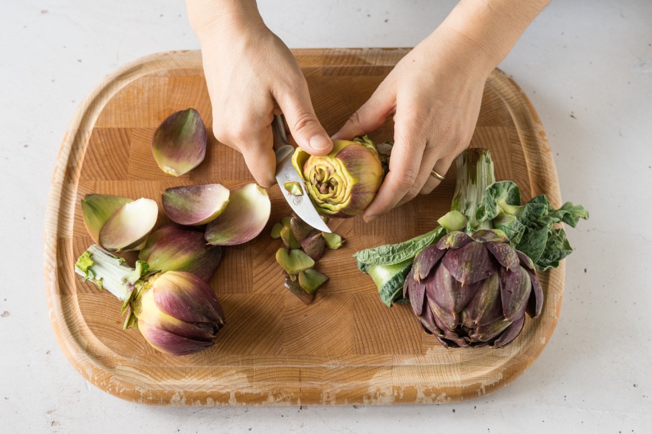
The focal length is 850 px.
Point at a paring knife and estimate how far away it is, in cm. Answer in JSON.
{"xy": [293, 176], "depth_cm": 64.8}
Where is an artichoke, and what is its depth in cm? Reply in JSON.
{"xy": [158, 301], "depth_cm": 62.4}
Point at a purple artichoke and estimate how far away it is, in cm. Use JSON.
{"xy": [472, 289], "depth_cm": 58.8}
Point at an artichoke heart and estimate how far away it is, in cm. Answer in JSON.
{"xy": [341, 177], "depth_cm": 62.0}
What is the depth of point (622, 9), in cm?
82.3
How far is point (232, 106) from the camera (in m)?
0.617
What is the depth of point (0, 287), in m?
0.708
